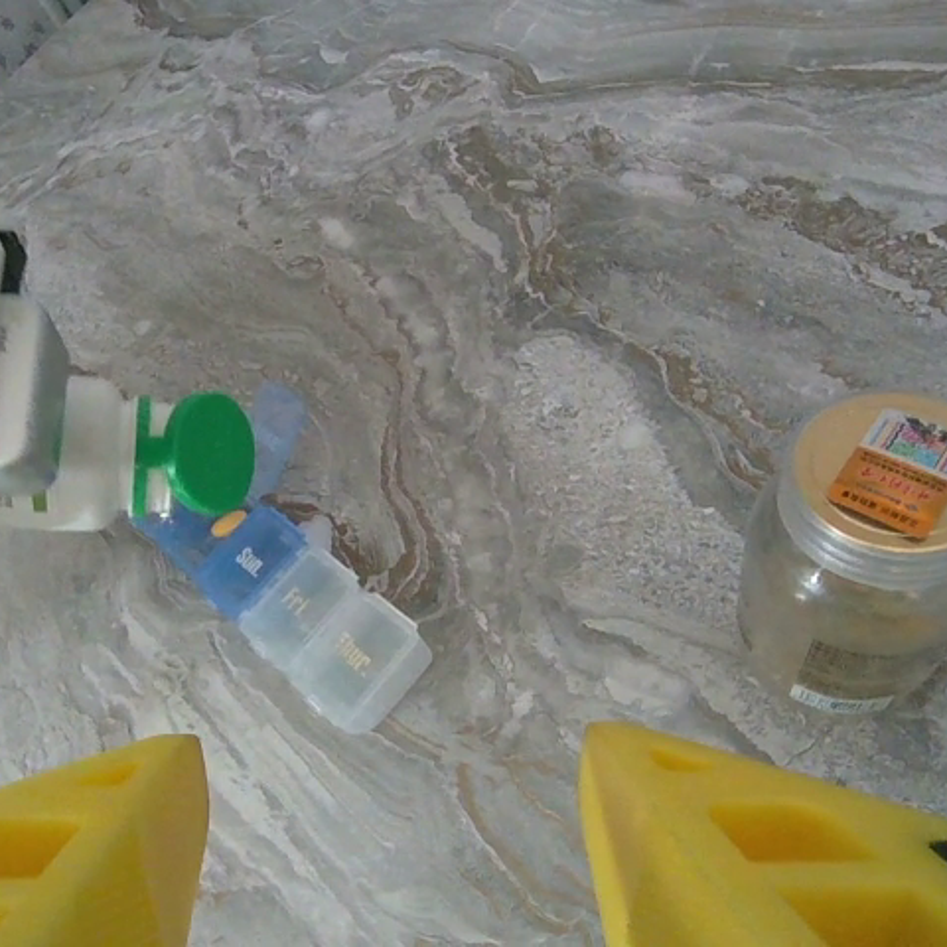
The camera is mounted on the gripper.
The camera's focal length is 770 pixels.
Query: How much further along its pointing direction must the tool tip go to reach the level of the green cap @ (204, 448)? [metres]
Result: 0.152 metres
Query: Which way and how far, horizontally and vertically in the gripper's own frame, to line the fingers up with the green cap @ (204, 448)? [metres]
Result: 0.056 metres to the left / 0.023 metres down
